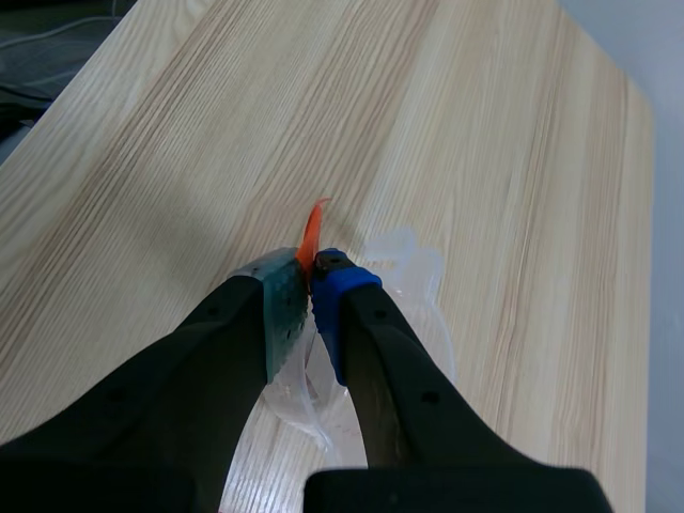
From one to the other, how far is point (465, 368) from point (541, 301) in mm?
119

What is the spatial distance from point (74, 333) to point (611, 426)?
1.542 feet

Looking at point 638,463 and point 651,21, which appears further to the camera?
point 651,21

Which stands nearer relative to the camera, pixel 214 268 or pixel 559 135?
pixel 214 268

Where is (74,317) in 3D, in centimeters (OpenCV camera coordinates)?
(-14.6, 3.4, 21.9)

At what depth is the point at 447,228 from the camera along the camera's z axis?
1.187ft

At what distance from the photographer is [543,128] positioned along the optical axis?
466 mm

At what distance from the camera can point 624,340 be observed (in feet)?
1.487

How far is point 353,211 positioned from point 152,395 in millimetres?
266

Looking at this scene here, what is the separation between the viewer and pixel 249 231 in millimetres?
277

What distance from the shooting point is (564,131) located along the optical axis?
485mm

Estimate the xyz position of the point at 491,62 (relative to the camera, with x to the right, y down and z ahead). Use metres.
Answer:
(0.153, -0.207, 0.447)

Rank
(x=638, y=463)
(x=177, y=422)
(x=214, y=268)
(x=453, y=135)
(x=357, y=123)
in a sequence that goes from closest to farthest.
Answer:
(x=177, y=422) → (x=214, y=268) → (x=357, y=123) → (x=453, y=135) → (x=638, y=463)

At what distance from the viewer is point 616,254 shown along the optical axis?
0.480 meters

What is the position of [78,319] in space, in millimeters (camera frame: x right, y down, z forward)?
(-144, 34, 220)

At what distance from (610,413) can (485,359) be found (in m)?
0.177

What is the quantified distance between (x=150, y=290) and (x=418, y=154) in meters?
0.241

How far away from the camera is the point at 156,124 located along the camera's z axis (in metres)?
0.263

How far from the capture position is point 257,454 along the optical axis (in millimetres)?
248

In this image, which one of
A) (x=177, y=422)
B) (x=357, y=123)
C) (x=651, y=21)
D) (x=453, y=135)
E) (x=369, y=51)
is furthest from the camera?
(x=651, y=21)

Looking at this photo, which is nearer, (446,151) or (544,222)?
(446,151)

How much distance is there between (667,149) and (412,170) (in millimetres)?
498

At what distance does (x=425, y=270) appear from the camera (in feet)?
1.074
